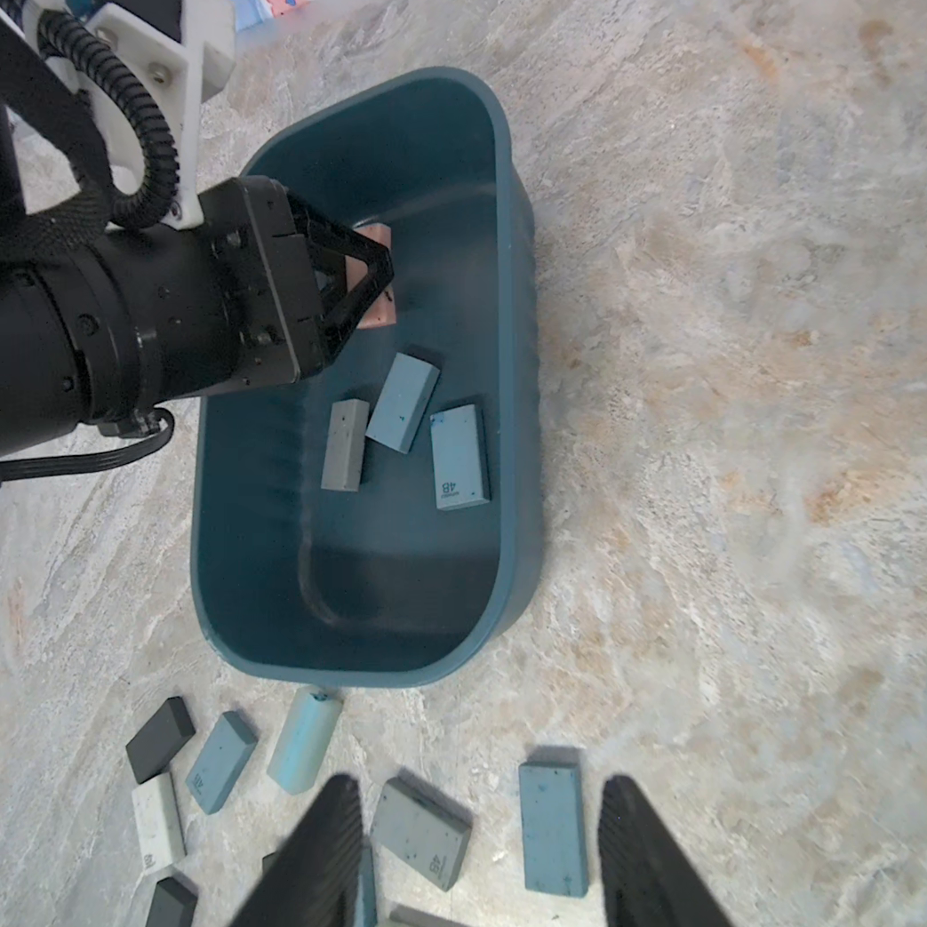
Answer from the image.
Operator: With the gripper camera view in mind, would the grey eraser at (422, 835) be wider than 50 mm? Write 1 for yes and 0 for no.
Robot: 0
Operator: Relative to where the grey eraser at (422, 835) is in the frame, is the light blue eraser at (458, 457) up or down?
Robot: up
